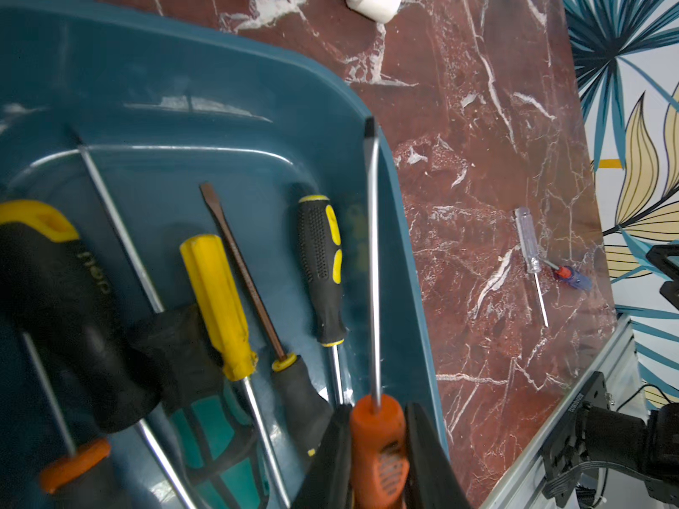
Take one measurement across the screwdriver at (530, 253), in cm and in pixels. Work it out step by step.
Actual size ≈ 14.7 cm
Opposite edges: (521, 207), (545, 326)
Size in the image = sqrt((545 - 521)^2 + (326 - 207)^2) = 121 px
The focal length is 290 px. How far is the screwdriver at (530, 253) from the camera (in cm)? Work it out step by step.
Depth = focal length * actual size / size in the image = 290 * 14.7 / 121 = 35.2 cm
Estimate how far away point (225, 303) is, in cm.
13.5
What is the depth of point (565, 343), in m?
0.398
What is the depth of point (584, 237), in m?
0.474
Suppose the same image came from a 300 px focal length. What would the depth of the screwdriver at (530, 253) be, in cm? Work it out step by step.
Depth = focal length * actual size / size in the image = 300 * 14.7 / 121 = 36.4 cm
